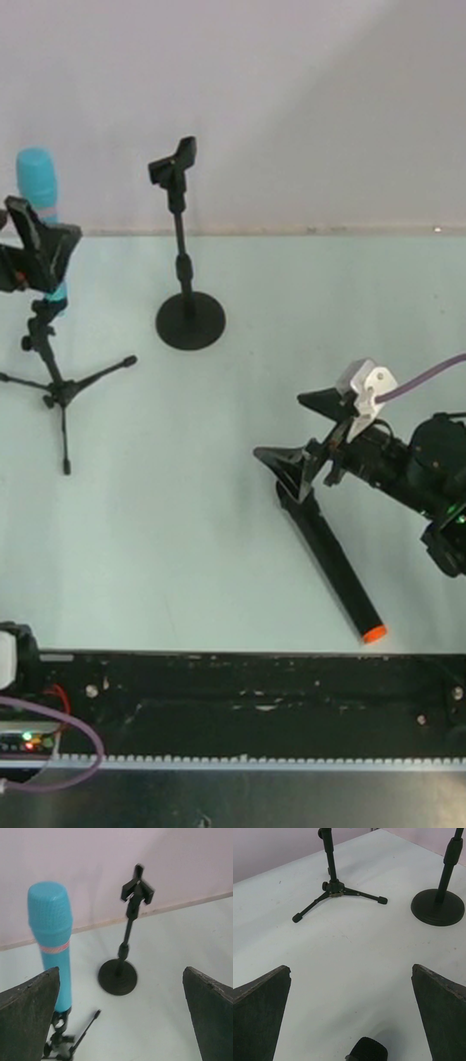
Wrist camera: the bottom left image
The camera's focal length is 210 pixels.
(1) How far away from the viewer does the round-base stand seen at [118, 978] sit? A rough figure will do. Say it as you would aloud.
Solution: Five hundred sixty-seven millimetres.
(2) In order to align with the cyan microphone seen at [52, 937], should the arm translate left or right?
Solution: Left.
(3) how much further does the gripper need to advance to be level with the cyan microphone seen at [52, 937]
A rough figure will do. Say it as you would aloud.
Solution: Sixty-four millimetres.
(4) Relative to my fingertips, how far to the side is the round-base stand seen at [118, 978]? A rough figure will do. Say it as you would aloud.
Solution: Left: twelve millimetres.
